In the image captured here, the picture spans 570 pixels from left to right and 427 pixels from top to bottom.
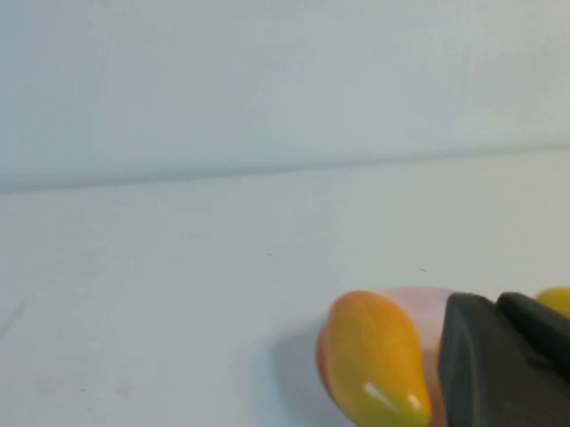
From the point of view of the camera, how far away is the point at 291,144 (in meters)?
0.722

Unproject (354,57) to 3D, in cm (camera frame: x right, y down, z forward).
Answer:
(9.2, -20.5, 67.5)

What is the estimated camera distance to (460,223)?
1.927 ft

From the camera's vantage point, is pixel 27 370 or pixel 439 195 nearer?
pixel 27 370

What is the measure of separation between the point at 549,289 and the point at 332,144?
0.359m

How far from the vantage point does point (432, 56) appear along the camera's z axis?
692mm

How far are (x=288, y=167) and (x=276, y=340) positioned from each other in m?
0.347

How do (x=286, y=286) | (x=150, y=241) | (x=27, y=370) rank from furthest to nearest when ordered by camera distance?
(x=150, y=241), (x=286, y=286), (x=27, y=370)

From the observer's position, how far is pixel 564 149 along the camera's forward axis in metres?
0.764

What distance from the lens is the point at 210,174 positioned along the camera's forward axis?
72.4cm

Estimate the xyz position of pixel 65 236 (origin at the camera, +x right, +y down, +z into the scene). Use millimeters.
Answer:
(-237, 17, 595)

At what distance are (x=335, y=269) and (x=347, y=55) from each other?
11.73 inches

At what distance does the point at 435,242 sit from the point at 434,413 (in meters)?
0.239

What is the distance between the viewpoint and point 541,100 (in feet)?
2.470

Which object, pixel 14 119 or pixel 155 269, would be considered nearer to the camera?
pixel 155 269

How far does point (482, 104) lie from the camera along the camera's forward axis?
74.0 cm

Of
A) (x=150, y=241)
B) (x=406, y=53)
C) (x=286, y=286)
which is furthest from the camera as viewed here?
(x=406, y=53)

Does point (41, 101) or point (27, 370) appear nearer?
point (27, 370)

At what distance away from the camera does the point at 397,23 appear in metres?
0.663

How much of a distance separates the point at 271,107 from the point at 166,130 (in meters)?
0.137

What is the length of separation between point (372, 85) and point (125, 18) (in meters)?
0.311

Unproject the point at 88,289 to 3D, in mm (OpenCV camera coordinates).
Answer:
(-180, 65, 506)

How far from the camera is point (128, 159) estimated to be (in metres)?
0.696
